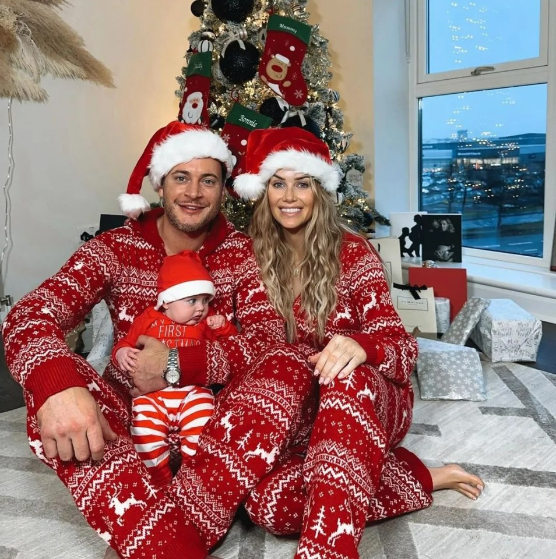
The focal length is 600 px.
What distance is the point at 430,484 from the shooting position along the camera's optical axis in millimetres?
1547

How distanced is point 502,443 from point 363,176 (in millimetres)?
2096

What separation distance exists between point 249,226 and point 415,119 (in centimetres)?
229

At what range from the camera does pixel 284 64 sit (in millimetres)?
2867

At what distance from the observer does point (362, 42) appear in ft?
11.6

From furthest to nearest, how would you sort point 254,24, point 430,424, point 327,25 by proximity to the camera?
point 327,25 → point 254,24 → point 430,424

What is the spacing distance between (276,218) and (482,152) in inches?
90.3

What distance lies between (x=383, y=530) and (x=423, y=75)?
9.65 feet

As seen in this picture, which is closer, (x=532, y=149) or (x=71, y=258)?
(x=71, y=258)

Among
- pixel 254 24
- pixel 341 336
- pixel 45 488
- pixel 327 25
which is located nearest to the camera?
pixel 341 336

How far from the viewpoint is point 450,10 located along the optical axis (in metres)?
3.55

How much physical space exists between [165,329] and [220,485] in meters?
0.49

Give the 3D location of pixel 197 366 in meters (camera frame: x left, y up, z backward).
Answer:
(0.20, -0.22, -1.50)

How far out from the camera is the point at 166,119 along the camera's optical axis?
12.6ft

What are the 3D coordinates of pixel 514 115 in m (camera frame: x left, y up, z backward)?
(-1.33, 0.93, -3.36)

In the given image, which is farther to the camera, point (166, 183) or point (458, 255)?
point (458, 255)

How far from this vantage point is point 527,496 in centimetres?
159

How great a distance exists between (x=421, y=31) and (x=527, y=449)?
270 centimetres

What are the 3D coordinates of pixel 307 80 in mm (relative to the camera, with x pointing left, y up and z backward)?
(-150, 1017, -3047)

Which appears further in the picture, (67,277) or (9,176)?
(9,176)

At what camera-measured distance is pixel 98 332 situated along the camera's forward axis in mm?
2961

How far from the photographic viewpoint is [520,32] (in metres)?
3.23

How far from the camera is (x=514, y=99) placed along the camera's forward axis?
334 centimetres
